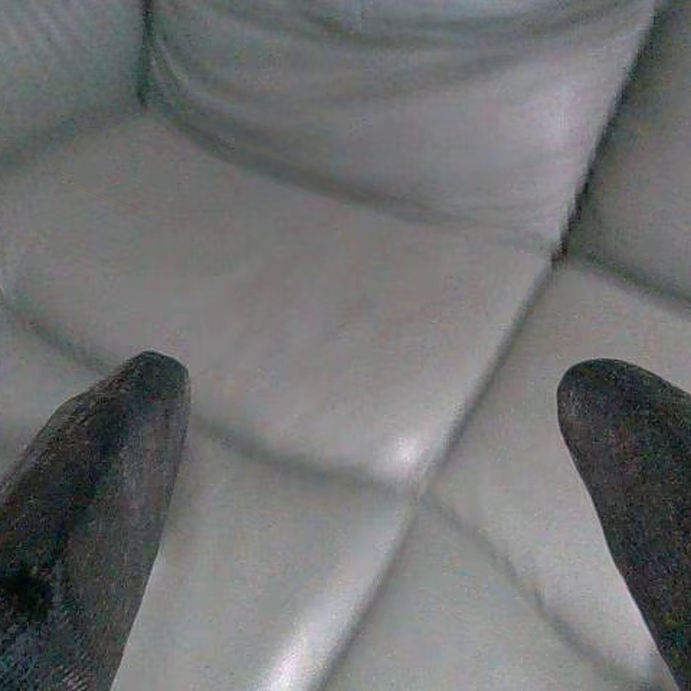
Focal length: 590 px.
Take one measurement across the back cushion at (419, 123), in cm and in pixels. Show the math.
Physical size: about 39.6 cm
Edges: (182, 123), (602, 123)
Size in pixels = 602 - 182 = 420 px
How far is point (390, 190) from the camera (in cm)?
54.7
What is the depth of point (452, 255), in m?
0.53
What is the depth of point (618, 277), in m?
0.56
